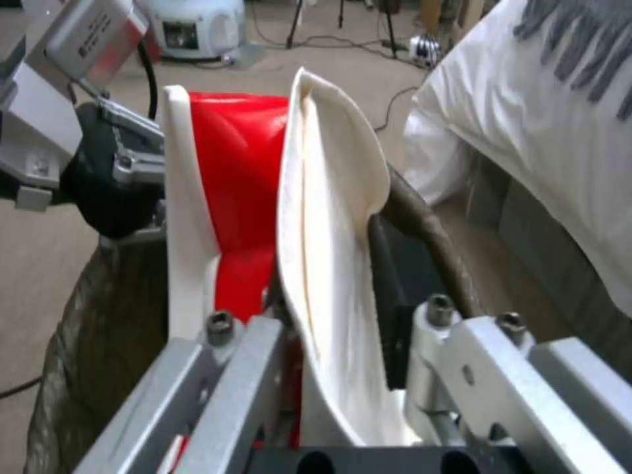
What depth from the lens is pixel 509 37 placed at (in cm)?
69.1

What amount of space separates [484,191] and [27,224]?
122.7 centimetres

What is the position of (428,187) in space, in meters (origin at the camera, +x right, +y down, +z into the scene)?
(0.312, -0.107, 0.933)

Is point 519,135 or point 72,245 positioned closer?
point 519,135

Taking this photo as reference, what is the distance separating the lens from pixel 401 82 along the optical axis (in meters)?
1.60

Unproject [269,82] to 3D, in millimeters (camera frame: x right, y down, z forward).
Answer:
(-238, -545, 1519)

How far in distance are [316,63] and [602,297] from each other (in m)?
1.43

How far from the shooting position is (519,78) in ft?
2.18

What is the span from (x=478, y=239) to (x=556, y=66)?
0.40 m

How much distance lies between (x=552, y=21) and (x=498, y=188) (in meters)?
0.35

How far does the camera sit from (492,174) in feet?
2.85

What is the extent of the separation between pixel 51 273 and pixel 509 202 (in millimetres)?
1148

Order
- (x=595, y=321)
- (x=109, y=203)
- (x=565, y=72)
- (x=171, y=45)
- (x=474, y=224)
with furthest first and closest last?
1. (x=171, y=45)
2. (x=474, y=224)
3. (x=595, y=321)
4. (x=565, y=72)
5. (x=109, y=203)

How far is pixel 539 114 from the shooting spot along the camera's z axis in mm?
610

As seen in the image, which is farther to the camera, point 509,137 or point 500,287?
point 500,287

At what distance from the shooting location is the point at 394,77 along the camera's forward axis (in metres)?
1.64

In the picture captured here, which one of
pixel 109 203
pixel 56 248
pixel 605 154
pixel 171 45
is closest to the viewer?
pixel 109 203

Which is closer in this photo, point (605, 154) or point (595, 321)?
point (605, 154)

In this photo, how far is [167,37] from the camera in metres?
1.53

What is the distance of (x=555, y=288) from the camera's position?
0.76 m

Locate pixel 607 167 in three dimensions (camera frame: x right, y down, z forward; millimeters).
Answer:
(416, -75, 467)

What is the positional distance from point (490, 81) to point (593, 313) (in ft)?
1.40

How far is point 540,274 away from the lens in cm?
79.3
